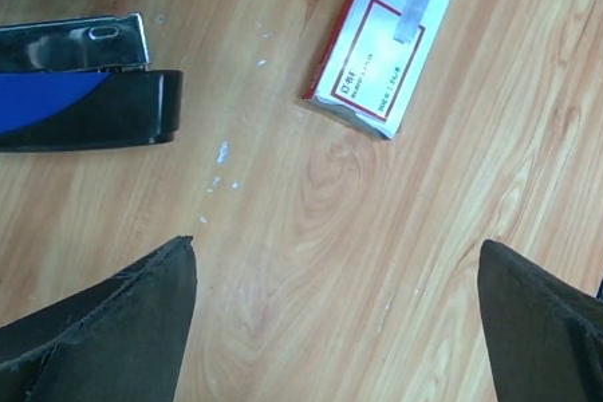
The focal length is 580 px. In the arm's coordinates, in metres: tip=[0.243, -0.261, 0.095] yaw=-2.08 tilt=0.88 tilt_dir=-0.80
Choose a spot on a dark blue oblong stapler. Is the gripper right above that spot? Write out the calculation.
Dark blue oblong stapler: pixel (40, 86)
Where the gripper would land: (262, 213)
Error right in the image ≈ -0.075 m
Error up in the image ≈ 0.044 m
Image right, in the arm's axes = (cos(yaw), sin(yaw)) = (cos(-2.08), sin(-2.08)) = (-0.487, -0.873)
Image up, in the arm's axes = (-sin(yaw), cos(yaw)) = (0.873, -0.487)
Move = error right × image right + error up × image up = -0.075 × (-0.487, -0.873) + 0.044 × (0.873, -0.487) = (0.075, 0.044) m
Goal = tip + move = (0.243, -0.261) + (0.075, 0.044) = (0.318, -0.217) m
Length of the move = √(0.075² + 0.044²) = 0.087 m
Lined up (within 0.02 m)? 0.087 ≥ 0.02, so no
